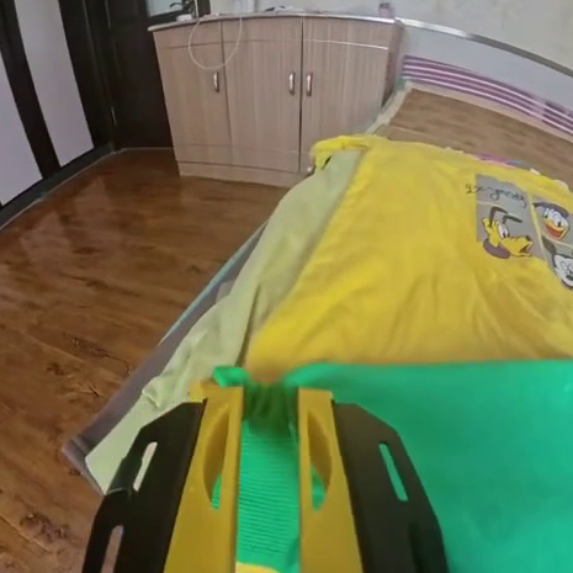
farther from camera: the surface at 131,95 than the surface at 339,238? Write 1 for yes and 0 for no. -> 1
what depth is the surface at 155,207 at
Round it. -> 1.8 meters.
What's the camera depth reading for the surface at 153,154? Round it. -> 2.5 meters from the camera.
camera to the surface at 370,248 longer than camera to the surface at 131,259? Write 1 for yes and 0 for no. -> 0
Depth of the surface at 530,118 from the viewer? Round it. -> 1.5 meters.
